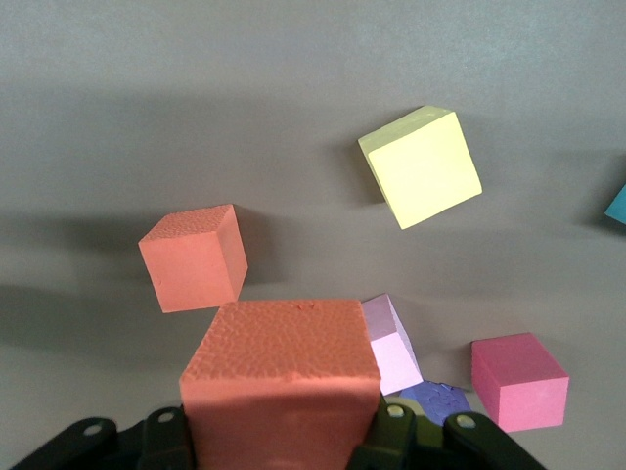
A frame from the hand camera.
[request] Which way should the camera turn, right or left, for the red block seen at (517, 380) to still be visible after whatever is at the centre of the current view has left the frame?
[reply] right
[request] In a copy of this image mirrored left-to-right, is the pink block seen at (391, 345) to the left or right of the red block seen at (517, 380)?
[reply] right
[request] If you moved straight from the lens to each object at the same pace, which trip, to the orange block seen at (281, 376) or the red block seen at (517, 380), would be slower?
[reply] the red block
[request] If a sonar at the camera pinged, whose echo would come back last, the red block seen at (517, 380) or the orange block seen at (281, 376)?
[reply] the red block
